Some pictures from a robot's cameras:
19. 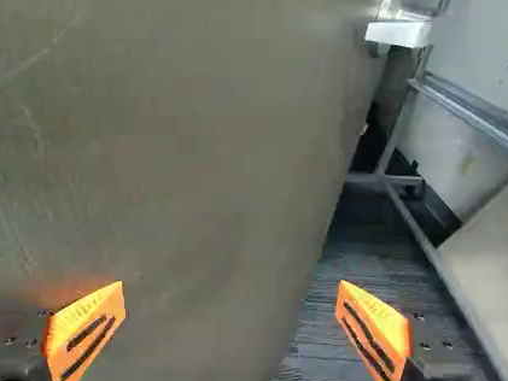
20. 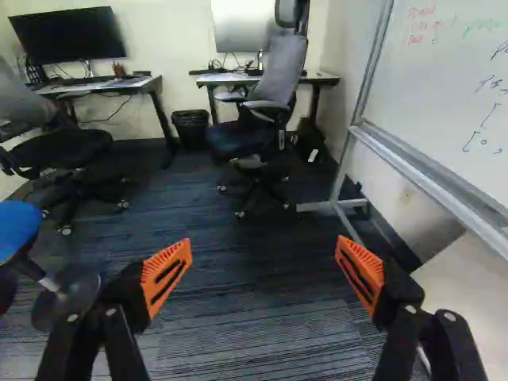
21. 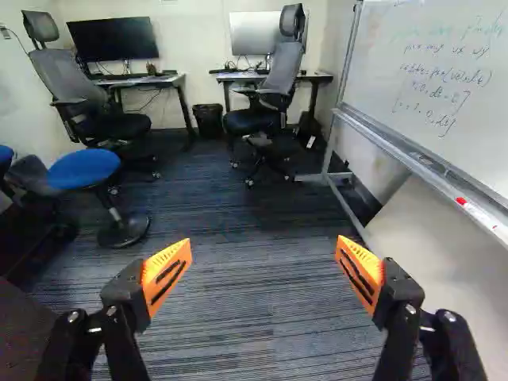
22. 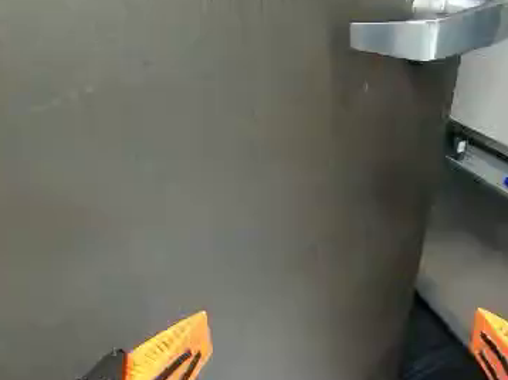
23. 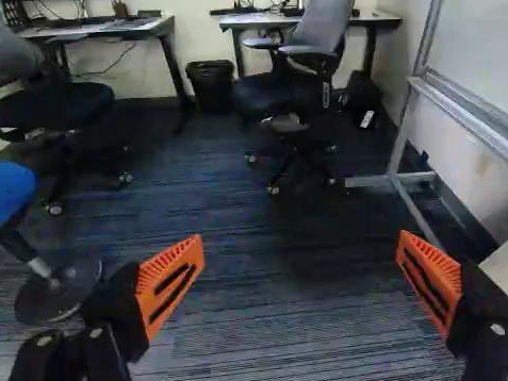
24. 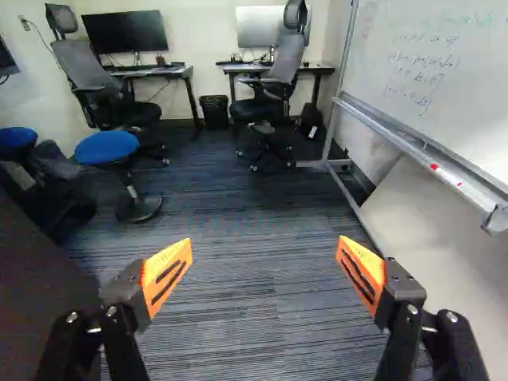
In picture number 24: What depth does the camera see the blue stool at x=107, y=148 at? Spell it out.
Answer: Four feet.
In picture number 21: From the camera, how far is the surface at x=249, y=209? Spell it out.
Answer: Five feet.
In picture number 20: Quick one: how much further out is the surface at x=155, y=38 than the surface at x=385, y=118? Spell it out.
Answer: Three feet.
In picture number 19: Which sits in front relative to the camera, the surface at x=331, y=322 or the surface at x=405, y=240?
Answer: The surface at x=331, y=322.
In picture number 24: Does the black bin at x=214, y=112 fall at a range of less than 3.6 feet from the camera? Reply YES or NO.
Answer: NO.
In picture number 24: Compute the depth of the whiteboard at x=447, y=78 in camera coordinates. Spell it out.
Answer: Two feet.
